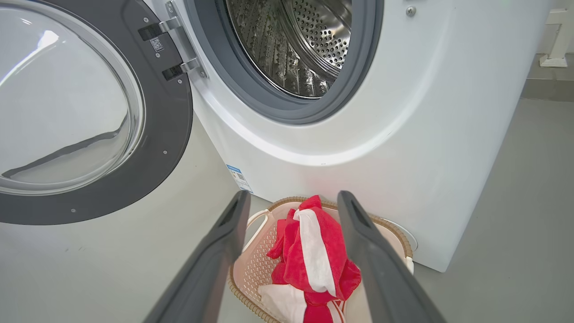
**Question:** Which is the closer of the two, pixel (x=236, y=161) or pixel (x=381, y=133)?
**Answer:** pixel (x=381, y=133)

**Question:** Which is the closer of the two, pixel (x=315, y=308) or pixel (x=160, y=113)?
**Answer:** pixel (x=315, y=308)

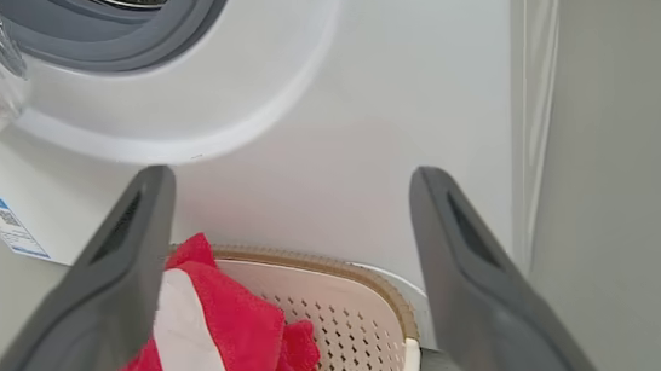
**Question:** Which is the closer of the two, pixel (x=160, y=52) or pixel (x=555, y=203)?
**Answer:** pixel (x=160, y=52)

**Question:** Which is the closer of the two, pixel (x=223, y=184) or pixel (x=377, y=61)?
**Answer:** pixel (x=377, y=61)

